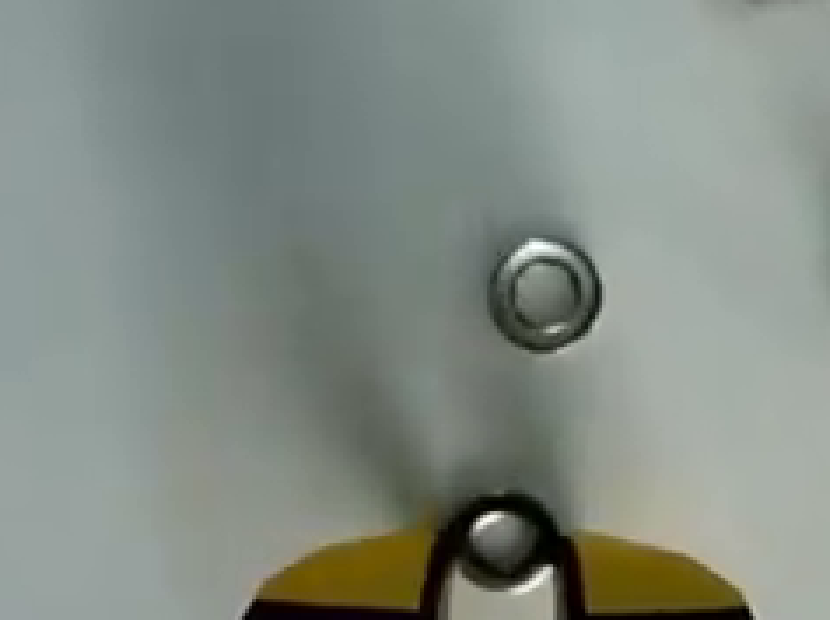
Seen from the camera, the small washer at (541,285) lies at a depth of 13 cm.
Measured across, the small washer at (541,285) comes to 2 cm.
